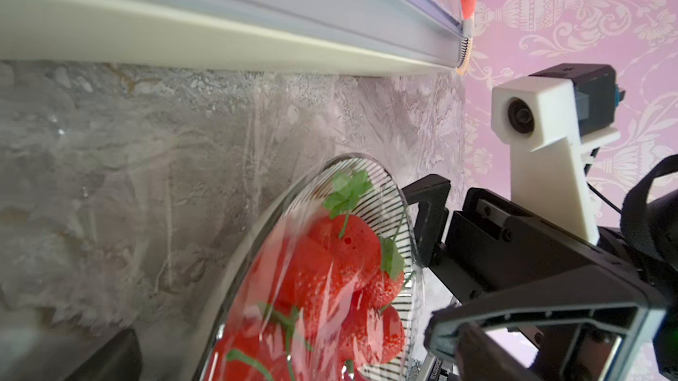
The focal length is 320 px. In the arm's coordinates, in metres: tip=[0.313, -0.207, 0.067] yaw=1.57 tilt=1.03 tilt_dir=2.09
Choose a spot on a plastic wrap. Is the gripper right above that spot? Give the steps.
Plastic wrap: at (305, 364)
Where the gripper would land: (183, 293)
Gap right in the picture ~ 0.020 m
Gap up in the picture ~ -0.022 m
Picture right, in the arm's axes = (cos(yaw), sin(yaw)) = (cos(1.57), sin(1.57)) = (0.001, 1.000)
Picture up, in the arm's axes = (-sin(yaw), cos(yaw)) = (-1.000, 0.001)
Move = gap right * picture right + gap up * picture up = 0.020 * (0.001, 1.000) + (-0.022) * (-1.000, 0.001) = (0.022, 0.020) m
Goal = tip + move = (0.313, -0.207) + (0.022, 0.020) = (0.335, -0.187) m
Distance to move = sqrt(0.022**2 + 0.020**2) = 0.030 m
Lined up (within 0.02 m)? 0.030 >= 0.02, so no
